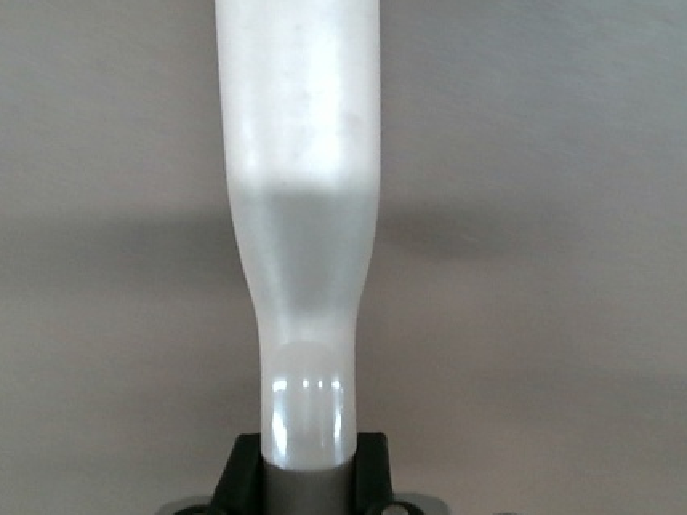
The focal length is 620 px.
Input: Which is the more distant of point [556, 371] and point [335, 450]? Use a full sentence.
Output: Between point [335, 450] and point [556, 371], the one that lies farther from the camera is point [556, 371].
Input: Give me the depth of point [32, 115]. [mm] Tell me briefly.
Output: Looking through the camera, point [32, 115] is about 242 mm away.
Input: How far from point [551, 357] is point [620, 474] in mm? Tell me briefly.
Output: Point [620, 474] and point [551, 357] sit about 53 mm from each other.
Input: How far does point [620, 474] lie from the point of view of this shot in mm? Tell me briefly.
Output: From the lens, point [620, 474] is about 232 mm away.
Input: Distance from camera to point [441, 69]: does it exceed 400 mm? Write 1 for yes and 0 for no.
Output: 0
